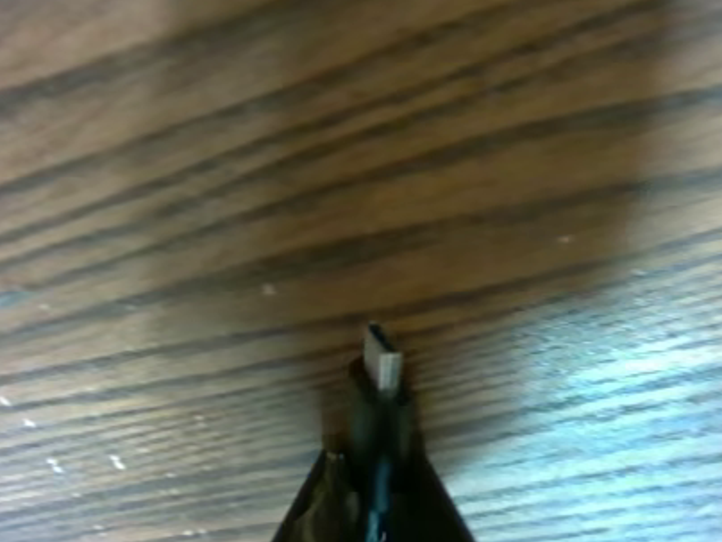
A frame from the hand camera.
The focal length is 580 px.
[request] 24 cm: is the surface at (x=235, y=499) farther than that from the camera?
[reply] No
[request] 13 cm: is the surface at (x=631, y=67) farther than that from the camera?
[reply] No
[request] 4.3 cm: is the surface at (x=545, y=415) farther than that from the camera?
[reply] Yes
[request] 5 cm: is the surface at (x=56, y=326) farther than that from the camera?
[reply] Yes
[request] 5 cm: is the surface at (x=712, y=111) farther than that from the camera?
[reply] Yes
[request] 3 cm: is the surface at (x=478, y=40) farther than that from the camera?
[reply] Yes
